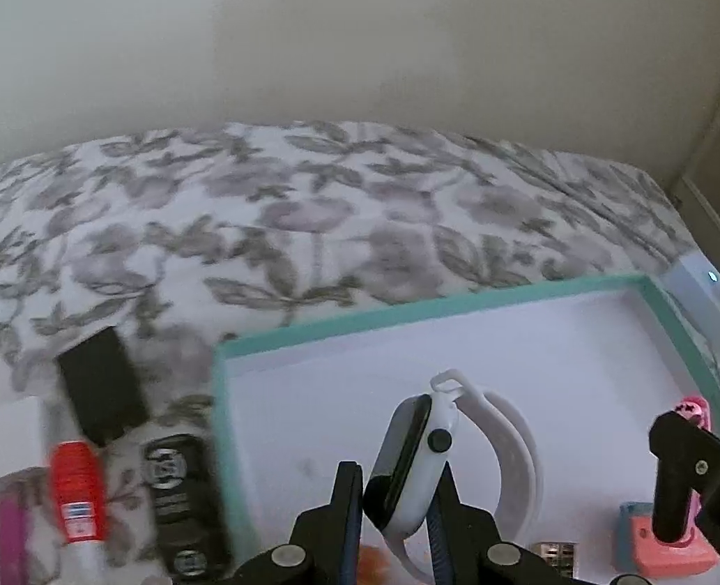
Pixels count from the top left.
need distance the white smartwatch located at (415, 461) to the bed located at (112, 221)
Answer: Somewhere around 31.6 centimeters.
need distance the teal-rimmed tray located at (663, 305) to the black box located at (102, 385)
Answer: Somewhere around 35.1 centimeters.
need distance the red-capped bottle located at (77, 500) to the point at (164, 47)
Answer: Somewhere around 42.6 centimeters.
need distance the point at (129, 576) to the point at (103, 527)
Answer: Somewhere around 2.7 centimeters.
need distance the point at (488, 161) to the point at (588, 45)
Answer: Somewhere around 20.4 centimeters.
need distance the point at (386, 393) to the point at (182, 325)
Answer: Somewhere around 12.7 centimeters.
